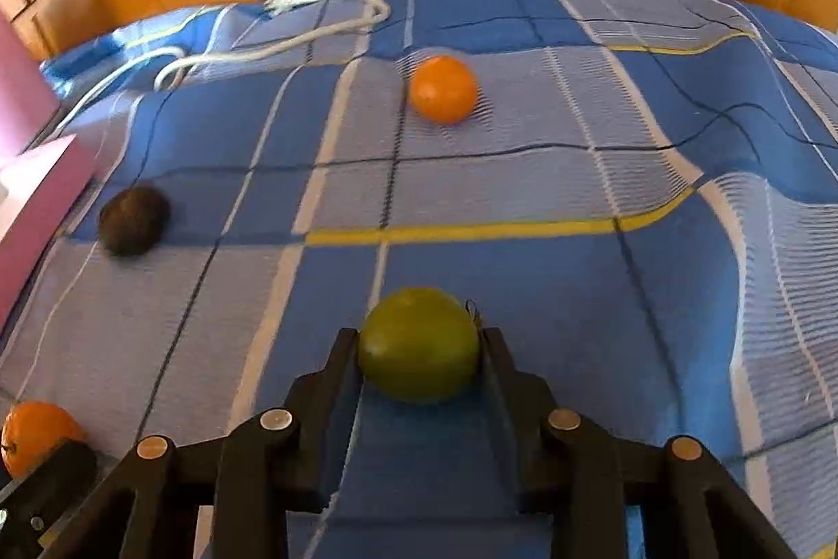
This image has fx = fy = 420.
What's the minimum gripper opening that fits around the small orange fruit at <444, 91>?
about 0.035 m

Find the depth of the dark round fruit at <133, 217>.
about 0.168 m

Find the true width of the green fruit at <417, 341>.
about 0.032 m

